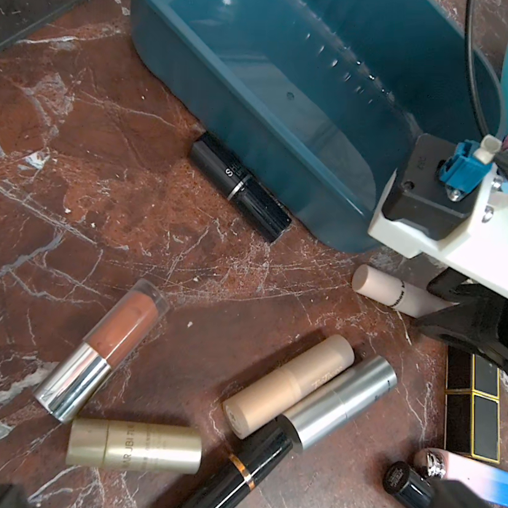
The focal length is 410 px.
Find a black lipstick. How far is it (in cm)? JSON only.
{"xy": [241, 187], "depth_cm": 25.3}
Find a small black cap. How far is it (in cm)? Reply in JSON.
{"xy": [400, 476], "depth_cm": 24.5}
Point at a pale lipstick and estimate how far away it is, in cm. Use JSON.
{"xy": [395, 288], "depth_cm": 27.5}
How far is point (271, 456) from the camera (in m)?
0.22
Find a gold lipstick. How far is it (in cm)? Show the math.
Position in the image: (134, 445)
Edges: (68, 441), (200, 451)
Apparent size = √((200 − 68)² + (451 − 441)²) = 132 px
Actual size ≈ 6.3 cm
Distance = focal length × actual size ÷ apparent size = 410 × 6.3 ÷ 132 = 19.6 cm
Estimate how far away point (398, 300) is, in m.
0.28
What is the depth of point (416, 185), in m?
0.18
